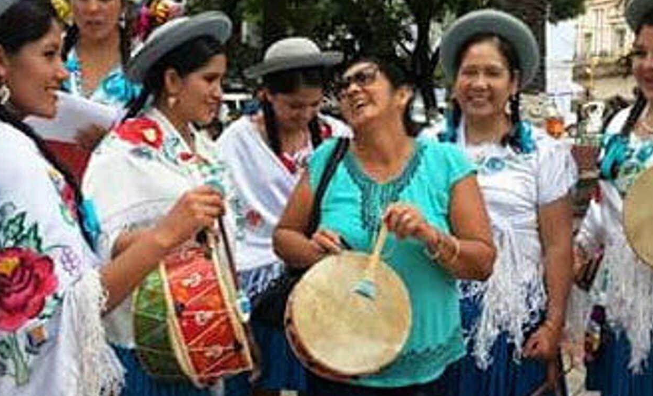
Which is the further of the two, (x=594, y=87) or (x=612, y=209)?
(x=594, y=87)

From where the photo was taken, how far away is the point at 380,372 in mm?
3040

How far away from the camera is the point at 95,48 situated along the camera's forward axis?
4.18 m

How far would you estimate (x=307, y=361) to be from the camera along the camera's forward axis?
304 centimetres

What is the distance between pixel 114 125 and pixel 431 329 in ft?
3.64

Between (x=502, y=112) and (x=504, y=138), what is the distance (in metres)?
0.09

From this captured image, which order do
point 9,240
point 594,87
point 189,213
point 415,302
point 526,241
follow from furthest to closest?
point 594,87, point 526,241, point 415,302, point 189,213, point 9,240

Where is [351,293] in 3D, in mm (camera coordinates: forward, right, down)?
(3048, 66, 255)

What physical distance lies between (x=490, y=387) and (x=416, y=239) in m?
0.91

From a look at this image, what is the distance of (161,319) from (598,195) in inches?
66.2

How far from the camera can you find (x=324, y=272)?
3061mm

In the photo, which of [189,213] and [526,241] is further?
[526,241]

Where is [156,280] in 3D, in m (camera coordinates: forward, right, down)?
(2.98, -0.44, 0.22)

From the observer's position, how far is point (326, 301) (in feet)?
9.98

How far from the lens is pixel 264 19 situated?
1903 cm

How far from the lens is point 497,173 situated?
3823mm

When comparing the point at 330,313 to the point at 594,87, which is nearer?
the point at 330,313

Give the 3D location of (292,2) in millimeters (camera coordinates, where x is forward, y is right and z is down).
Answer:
(26872, -795, -4579)

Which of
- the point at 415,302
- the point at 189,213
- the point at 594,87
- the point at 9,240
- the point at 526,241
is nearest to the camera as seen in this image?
the point at 9,240

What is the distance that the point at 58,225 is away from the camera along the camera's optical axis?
88.5 inches

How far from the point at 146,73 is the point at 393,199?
81 centimetres

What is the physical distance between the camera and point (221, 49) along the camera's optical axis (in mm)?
3404

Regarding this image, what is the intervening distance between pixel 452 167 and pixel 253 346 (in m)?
0.79
